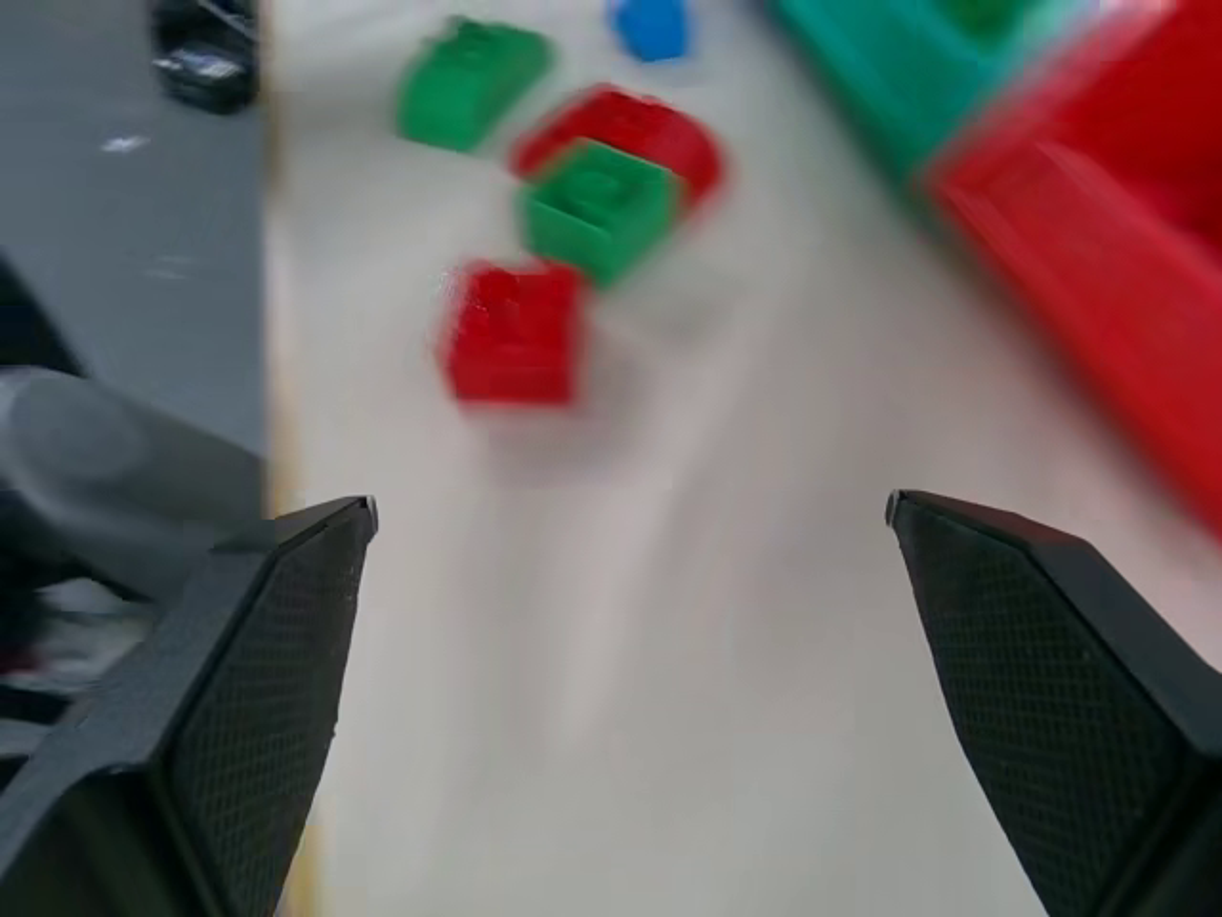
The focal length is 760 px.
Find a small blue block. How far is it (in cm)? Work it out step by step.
Pixel: (652, 33)
Edges: (617, 31), (688, 31)
Span in pixels = 688 - 617 = 71 px
True span ~ 2.6 cm
Depth = focal length * true span / span in pixels = 760 * 2.6 / 71 = 27.8 cm
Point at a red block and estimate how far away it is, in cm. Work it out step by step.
Pixel: (652, 132)
Edges: (542, 127), (722, 161)
Span in pixels = sqrt((722 - 542)**2 + (161 - 127)**2) = 183 px
True span ~ 5.7 cm
Depth = focal length * true span / span in pixels = 760 * 5.7 / 183 = 23.7 cm
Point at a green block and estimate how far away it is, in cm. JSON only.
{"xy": [461, 86], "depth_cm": 24.6}
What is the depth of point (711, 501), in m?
0.171
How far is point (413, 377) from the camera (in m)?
0.198
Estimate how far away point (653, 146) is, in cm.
22.2
